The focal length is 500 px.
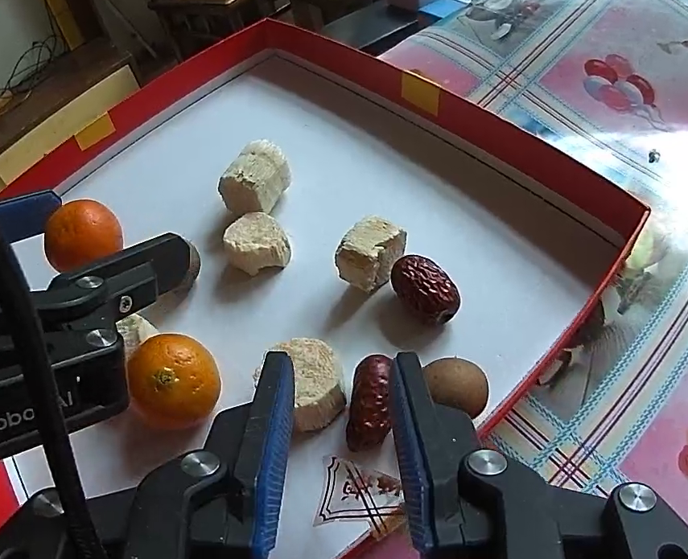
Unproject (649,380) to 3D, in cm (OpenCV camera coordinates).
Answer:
(11.4, 3.9, 15.7)

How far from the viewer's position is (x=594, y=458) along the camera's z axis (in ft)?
0.482

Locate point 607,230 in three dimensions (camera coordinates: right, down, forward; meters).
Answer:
(0.110, -0.019, 0.186)

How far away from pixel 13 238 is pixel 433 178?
0.615 feet

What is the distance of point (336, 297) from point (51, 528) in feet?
0.476

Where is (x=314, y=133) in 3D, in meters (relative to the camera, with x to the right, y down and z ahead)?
(-0.016, -0.077, 0.255)

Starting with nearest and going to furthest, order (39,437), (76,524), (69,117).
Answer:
(76,524) < (39,437) < (69,117)

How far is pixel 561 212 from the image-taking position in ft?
0.663

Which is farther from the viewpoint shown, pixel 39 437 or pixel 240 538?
pixel 39 437

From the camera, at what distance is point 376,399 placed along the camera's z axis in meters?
0.154

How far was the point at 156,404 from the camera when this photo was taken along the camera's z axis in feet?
0.501

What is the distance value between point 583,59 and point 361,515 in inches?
10.58

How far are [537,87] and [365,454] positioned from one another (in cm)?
21.7

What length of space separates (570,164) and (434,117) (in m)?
0.077

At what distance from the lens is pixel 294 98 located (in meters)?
0.277

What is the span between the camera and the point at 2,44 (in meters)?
1.420

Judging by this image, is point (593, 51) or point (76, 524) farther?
point (593, 51)

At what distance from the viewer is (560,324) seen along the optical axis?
0.571ft

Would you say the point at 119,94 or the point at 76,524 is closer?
the point at 76,524

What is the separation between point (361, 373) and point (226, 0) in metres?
1.303

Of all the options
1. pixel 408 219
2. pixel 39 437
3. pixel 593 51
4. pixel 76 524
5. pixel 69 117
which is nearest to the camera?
pixel 76 524

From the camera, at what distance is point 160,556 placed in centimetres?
5.8

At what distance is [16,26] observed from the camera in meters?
1.411
